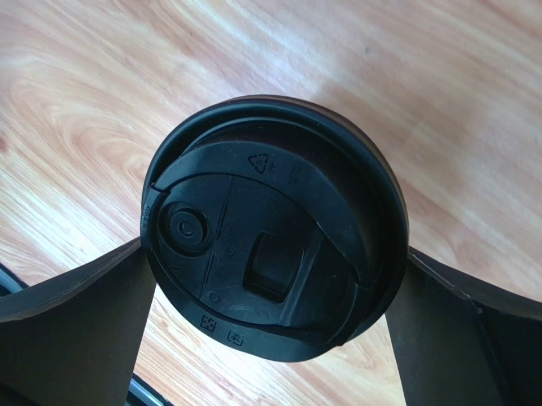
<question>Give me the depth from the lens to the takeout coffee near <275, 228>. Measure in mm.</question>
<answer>104</answer>
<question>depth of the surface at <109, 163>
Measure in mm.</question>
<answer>244</answer>
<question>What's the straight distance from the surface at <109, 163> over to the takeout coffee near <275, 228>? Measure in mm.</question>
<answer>182</answer>
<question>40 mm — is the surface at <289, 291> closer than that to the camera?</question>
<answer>No</answer>
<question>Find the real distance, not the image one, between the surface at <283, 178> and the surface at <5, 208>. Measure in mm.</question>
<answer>297</answer>
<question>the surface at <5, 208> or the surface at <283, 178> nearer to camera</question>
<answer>surface at <283, 178></answer>
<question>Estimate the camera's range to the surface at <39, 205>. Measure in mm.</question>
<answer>280</answer>
